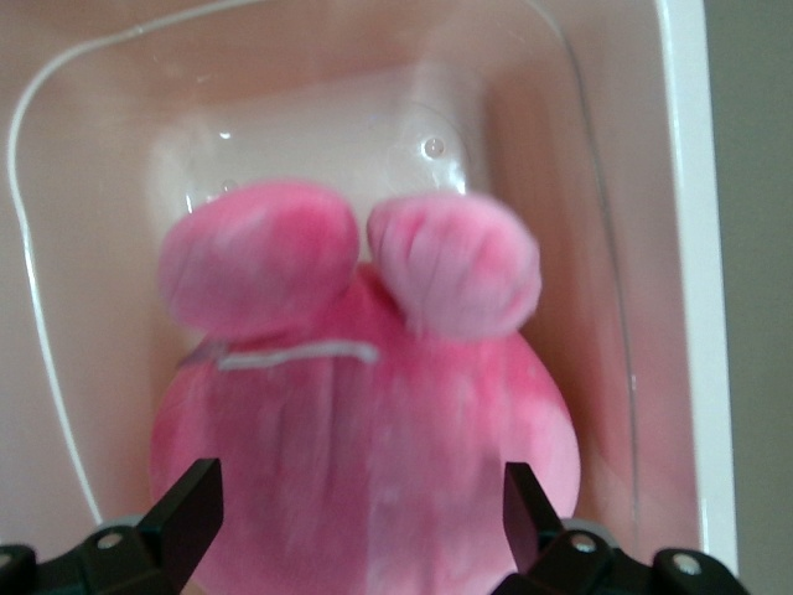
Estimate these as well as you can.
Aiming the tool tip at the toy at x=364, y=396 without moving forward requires 0.1 inches to the left and 1.0 inches up.
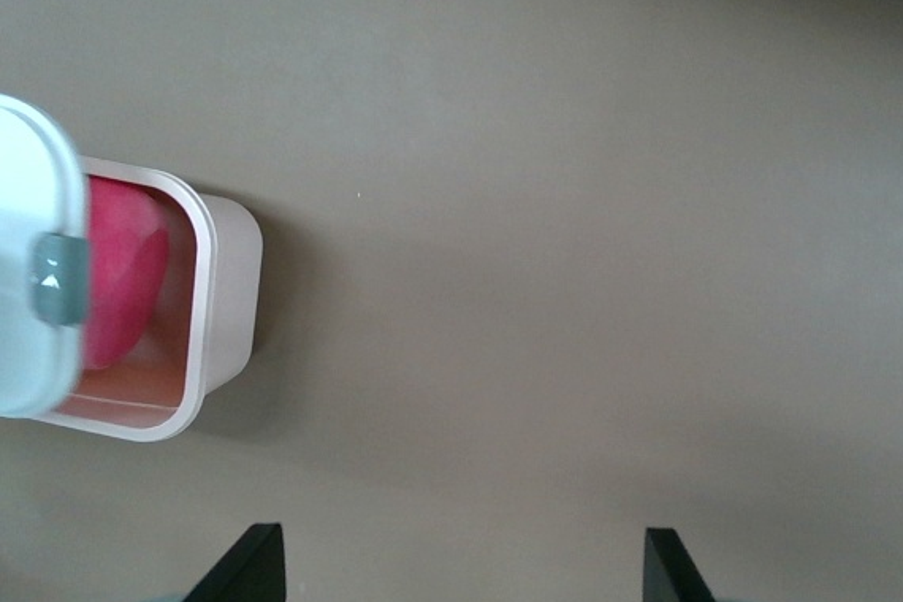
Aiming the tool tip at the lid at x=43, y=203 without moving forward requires 12.0 inches to the left and 4.3 inches up.
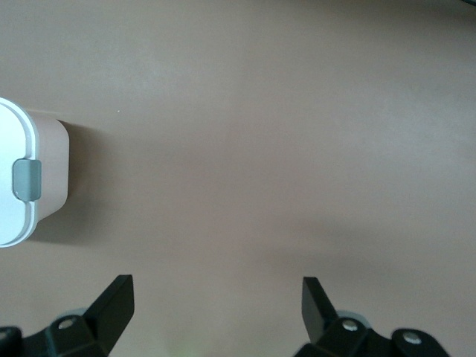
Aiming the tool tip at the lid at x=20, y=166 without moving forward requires 12.4 inches to the left and 1.9 inches up.
